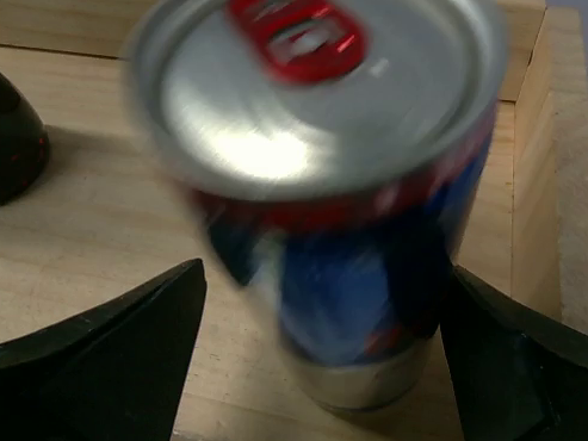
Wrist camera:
What distance is the shelf at [87, 250] from the camera at? Roughly is fine. Tell me briefly.
Estimated at 0.21 m.
Of the point at [45, 190] and the point at [239, 348], which one is farther from the camera? Answer in a sentence.
The point at [45, 190] is further.
How far does the point at [317, 372] lie from the point of view of this shot? Roughly is fine. Tell me briefly.
0.13 m from the camera.
what depth is the point at [123, 119] at
Roughly is fine. Tell me briefly.
Roughly 0.26 m.
